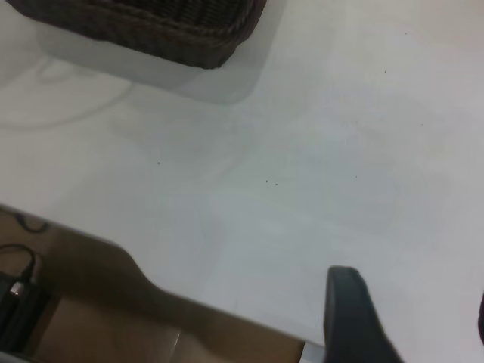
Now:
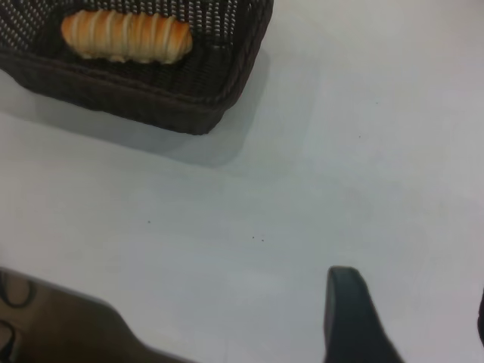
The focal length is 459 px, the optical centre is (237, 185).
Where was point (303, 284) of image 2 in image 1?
[316, 229]
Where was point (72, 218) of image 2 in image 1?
[80, 158]
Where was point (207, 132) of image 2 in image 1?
[219, 66]
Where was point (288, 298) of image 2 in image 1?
[300, 242]
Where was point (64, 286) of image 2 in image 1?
[75, 226]
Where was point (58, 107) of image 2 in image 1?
[60, 36]
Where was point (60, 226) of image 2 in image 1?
[68, 165]
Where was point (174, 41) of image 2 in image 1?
out of view
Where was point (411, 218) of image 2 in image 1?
[432, 161]
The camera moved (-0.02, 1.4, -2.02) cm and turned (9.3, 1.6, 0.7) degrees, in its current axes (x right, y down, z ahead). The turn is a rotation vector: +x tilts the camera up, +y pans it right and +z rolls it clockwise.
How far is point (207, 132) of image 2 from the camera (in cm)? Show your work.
Same point in image 1: (219, 66)
Lens distortion: small
Corrected for the turn = (219, 66) rotated by (-9.3, -1.6, -0.7) degrees = (206, 143)
Shift in y = 143 - 132 = 11 px
Pixels from centre = 143 - 185 = -42 px
Depth = (focal length * move down - pixels from centre * move ahead) / shift = (459 * 1.4 - (-42) * (-2.02)) / 11 = (642.6 - 84.84) / 11 = 557.76 / 11 = 50.7 cm
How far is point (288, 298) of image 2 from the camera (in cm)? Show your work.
Same point in image 1: (300, 242)
Lens distortion: small
Corrected for the turn = (300, 242) rotated by (-9.3, -1.6, -0.7) degrees = (290, 319)
Shift in y = 319 - 298 = 21 px
Pixels from centre = 319 - 185 = 134 px
Depth = (focal length * move down - pixels from centre * move ahead) / shift = (459 * 1.4 - 134 * (-2.02)) / 21 = (642.6 - (-270.68)) / 21 = 913.28 / 21 = 43.5 cm
